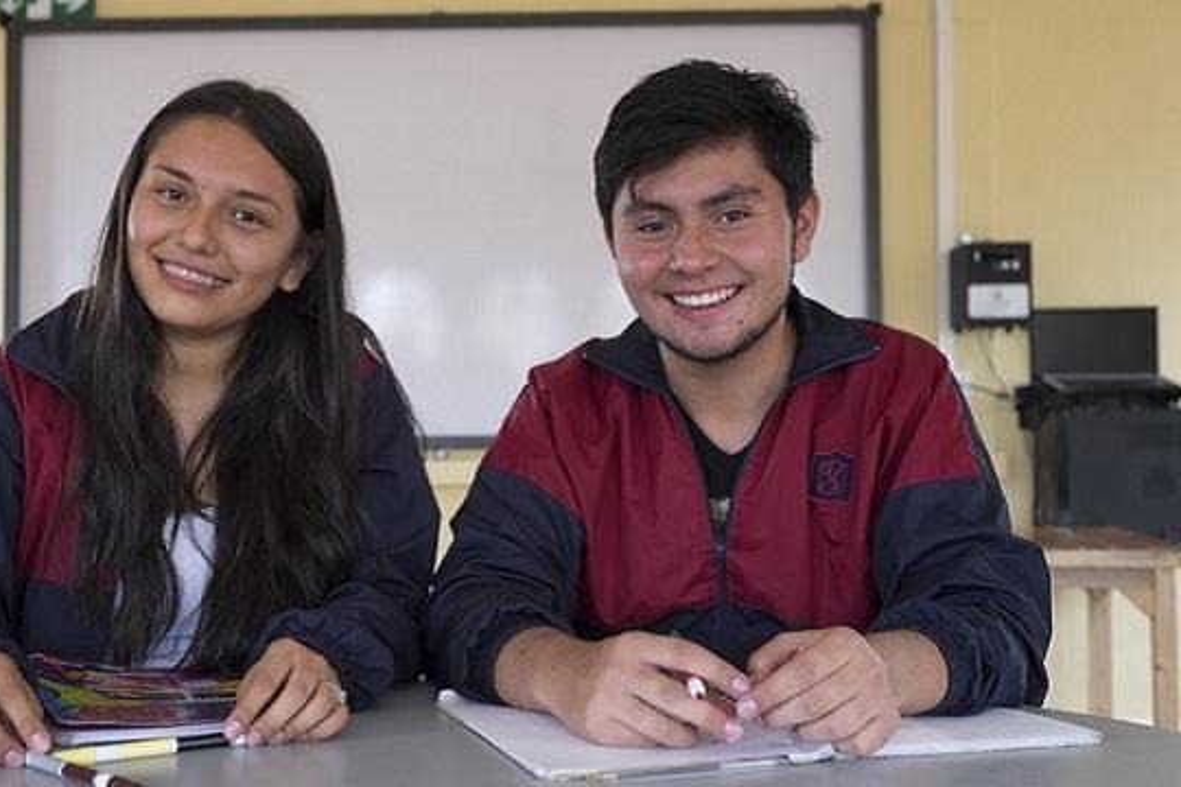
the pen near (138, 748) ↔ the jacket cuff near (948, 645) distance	0.75 m
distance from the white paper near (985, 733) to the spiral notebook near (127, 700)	0.76 m
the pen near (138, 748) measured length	0.14 m
